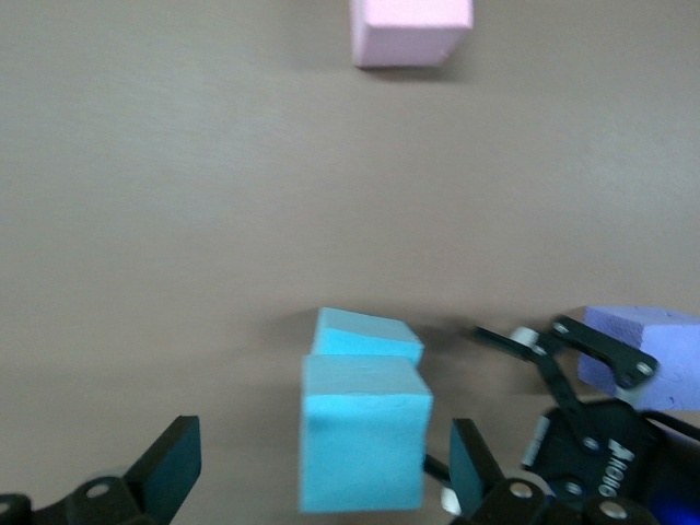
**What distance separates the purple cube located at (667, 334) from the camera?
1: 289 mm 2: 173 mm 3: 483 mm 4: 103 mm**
1

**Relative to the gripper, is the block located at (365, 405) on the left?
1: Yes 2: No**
2

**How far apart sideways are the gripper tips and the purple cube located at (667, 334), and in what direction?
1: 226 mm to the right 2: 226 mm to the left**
1

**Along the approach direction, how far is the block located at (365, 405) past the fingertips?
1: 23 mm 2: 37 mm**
1

